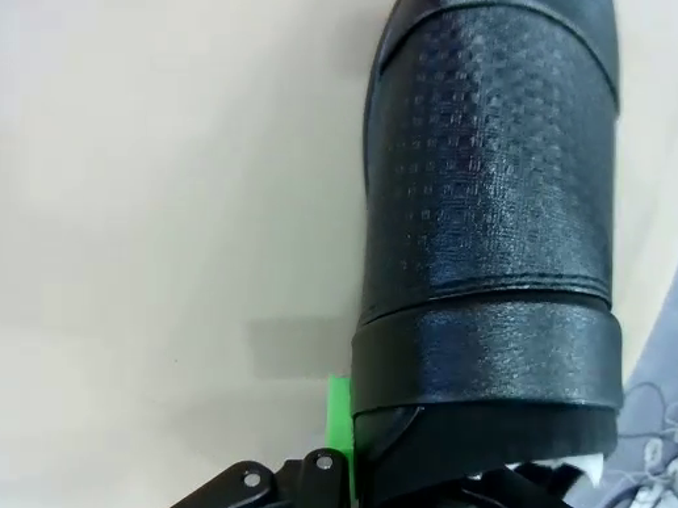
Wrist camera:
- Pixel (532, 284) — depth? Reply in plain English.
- Roughly 9.6 cm.
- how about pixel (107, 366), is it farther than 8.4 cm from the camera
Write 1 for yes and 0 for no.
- 1
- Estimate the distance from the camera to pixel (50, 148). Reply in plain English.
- That's 15.5 cm.
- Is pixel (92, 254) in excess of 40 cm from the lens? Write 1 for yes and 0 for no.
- 0
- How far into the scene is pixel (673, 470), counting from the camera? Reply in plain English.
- That's 149.2 cm.
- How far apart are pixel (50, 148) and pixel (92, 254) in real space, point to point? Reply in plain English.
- Estimated: 4.4 cm.
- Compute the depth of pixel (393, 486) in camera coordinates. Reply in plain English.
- Roughly 8.8 cm.
